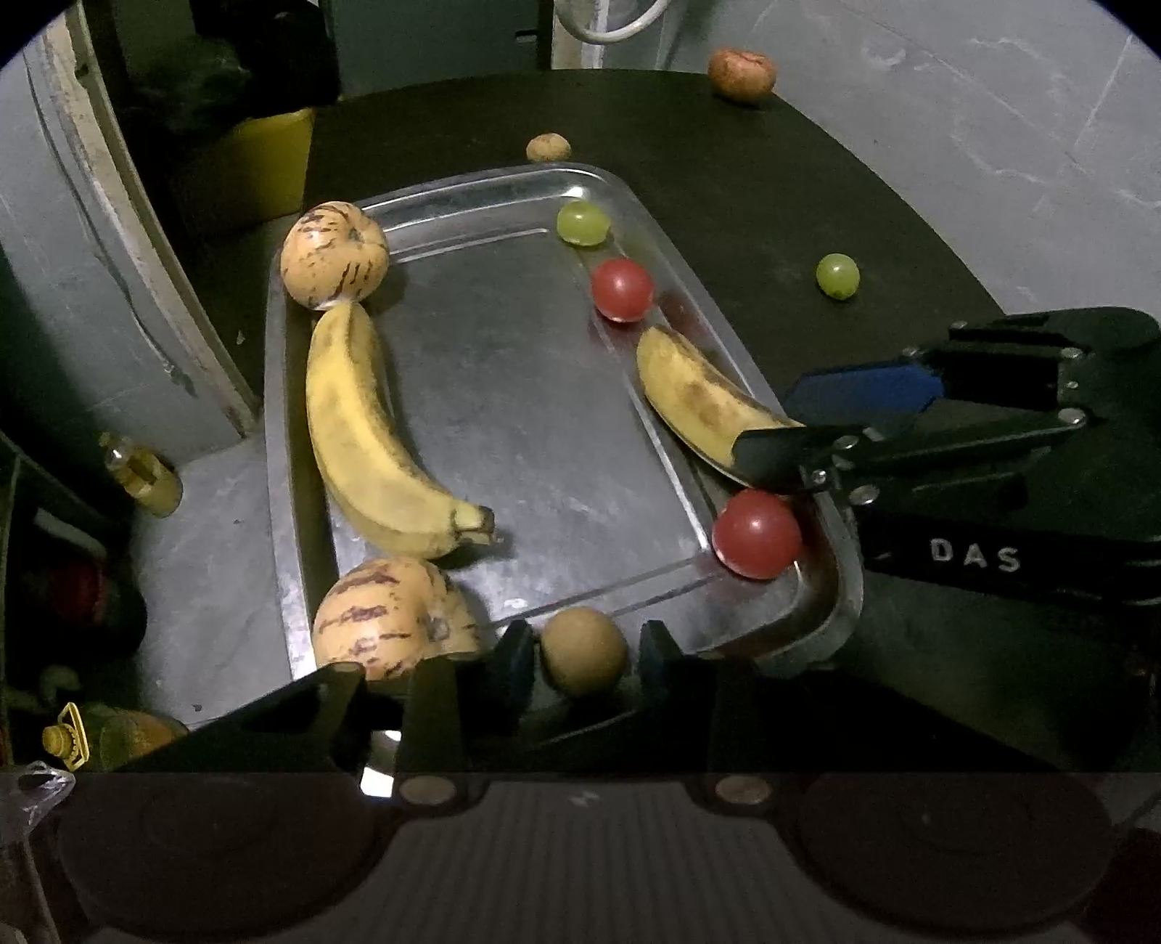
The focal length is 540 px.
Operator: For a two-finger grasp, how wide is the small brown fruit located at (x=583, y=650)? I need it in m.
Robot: 0.025
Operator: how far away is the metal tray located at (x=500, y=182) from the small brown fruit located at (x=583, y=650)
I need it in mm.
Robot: 268
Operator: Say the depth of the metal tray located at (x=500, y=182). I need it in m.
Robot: 0.276
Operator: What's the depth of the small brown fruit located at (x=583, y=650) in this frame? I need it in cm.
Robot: 15.1
